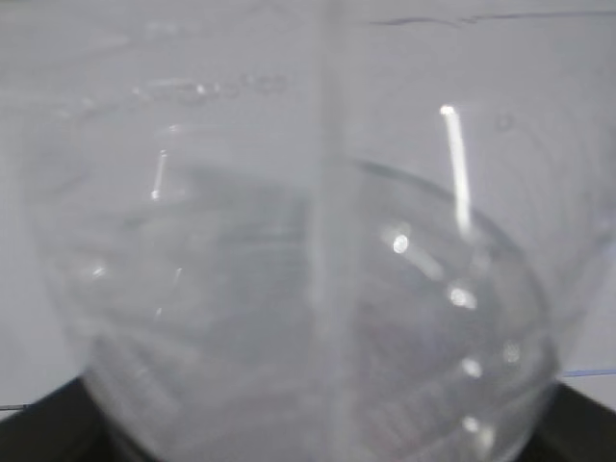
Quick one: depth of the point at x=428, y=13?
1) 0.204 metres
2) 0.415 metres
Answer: 2)
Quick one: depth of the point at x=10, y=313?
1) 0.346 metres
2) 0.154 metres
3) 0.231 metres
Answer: 1)
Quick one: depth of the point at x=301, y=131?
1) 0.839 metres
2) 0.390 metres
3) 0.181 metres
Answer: 2)
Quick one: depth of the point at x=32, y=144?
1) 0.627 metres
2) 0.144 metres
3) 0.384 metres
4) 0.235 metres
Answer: 3)
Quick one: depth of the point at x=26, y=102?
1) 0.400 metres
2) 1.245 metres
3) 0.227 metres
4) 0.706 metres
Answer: 1)
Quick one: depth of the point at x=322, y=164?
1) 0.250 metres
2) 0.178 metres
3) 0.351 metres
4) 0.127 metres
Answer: 3)
